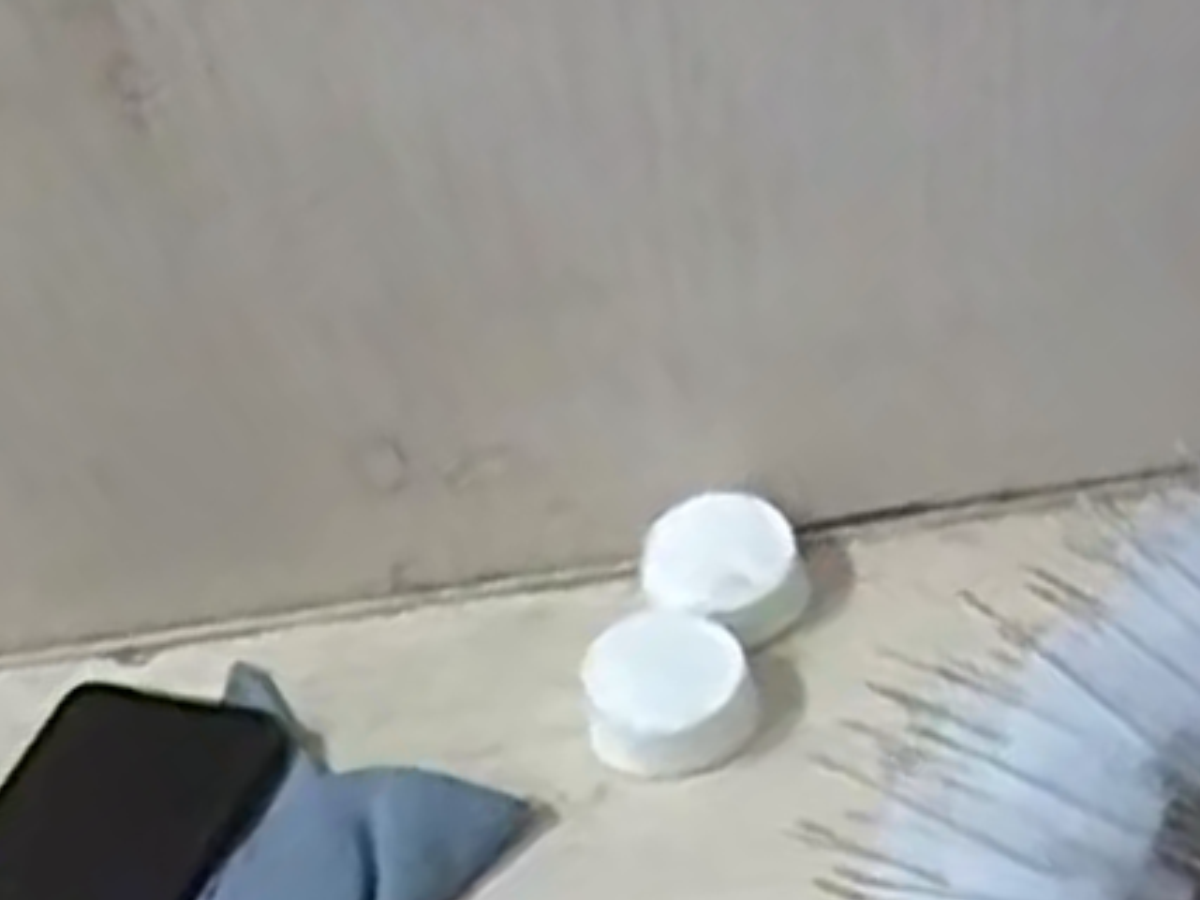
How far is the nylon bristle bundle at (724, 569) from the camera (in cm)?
64.9
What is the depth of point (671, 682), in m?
0.612
